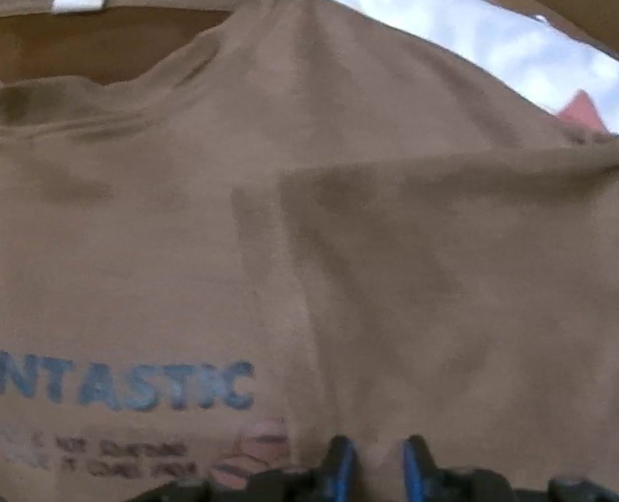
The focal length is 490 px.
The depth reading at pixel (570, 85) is 25.9 cm.
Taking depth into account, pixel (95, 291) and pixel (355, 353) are 9.5 cm apart.
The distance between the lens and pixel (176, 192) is 17.7 cm.
